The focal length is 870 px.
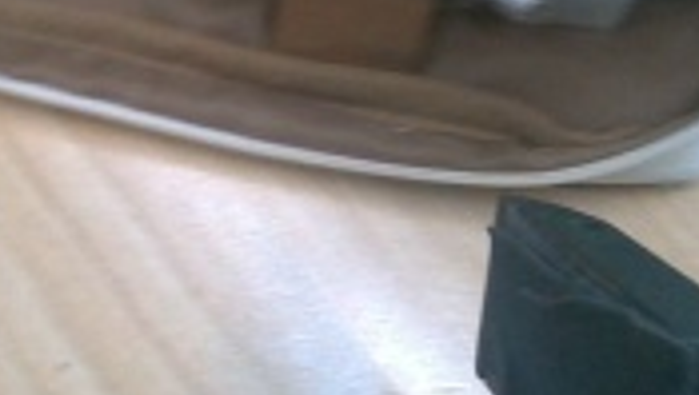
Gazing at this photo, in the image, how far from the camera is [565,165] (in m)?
0.152

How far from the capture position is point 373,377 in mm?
143

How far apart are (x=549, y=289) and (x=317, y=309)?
62 mm

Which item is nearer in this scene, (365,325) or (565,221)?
(565,221)

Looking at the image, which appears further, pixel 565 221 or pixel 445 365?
pixel 445 365

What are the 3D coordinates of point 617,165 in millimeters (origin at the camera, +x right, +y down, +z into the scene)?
(41, -5, 152)

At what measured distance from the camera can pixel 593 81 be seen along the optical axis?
0.163 m

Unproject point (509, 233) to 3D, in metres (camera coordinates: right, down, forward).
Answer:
(0.016, 0.004, 0.097)

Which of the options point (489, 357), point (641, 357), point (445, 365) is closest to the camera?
point (641, 357)

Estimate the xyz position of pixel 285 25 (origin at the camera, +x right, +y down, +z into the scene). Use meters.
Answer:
(-0.012, -0.031, 0.159)

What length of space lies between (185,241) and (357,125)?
0.036 m

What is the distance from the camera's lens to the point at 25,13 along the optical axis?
6.27 inches

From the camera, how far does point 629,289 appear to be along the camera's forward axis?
0.084m

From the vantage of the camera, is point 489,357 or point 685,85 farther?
point 685,85

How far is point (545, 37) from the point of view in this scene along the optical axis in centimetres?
16.6

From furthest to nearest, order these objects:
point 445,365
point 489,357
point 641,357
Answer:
point 445,365 → point 489,357 → point 641,357

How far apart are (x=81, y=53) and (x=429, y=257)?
7.4 centimetres

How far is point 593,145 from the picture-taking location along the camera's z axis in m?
0.154

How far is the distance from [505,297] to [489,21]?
81 millimetres

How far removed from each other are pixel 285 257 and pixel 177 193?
23 millimetres

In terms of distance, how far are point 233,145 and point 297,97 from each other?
0.047ft

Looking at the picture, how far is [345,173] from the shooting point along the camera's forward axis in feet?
0.521

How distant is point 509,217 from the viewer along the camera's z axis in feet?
0.324
